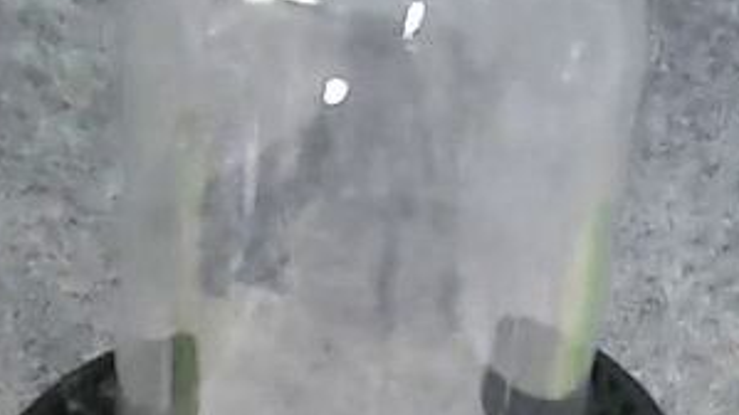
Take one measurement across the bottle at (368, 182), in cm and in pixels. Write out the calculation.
Physical size: about 7.6 cm
Edge pixels: (127, 180), (619, 185)
Size in the image = sqrt((619 - 127)^2 + (185 - 180)^2) = 492 px
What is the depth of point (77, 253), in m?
0.160
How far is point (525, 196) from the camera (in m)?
0.162
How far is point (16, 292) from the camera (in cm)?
16.0
